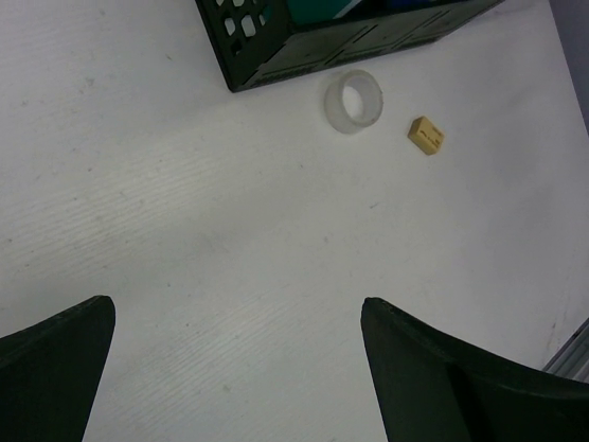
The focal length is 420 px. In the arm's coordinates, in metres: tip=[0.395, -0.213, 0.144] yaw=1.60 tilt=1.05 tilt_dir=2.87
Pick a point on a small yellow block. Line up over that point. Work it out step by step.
Small yellow block: pixel (425, 135)
Going straight down, the gripper lands at: (148, 302)
Gap right in the picture ~ 0.255 m
Gap up in the picture ~ 0.153 m
Picture right, in the arm's axes = (cos(yaw), sin(yaw)) = (cos(1.60), sin(1.60)) = (-0.029, 1.000)
Picture up, in the arm's axes = (-sin(yaw), cos(yaw)) = (-1.000, -0.029)
Move = gap right * picture right + gap up * picture up = 0.255 * (-0.029, 1.000) + 0.153 * (-1.000, -0.029) = (-0.160, 0.251) m
Target = tip + move = (0.395, -0.213) + (-0.160, 0.251) = (0.235, 0.038) m
Length of the move = sqrt((-0.160)**2 + 0.251**2) = 0.298 m
Lined up before the move (within 0.02 m)? 0.298 >= 0.02, so no
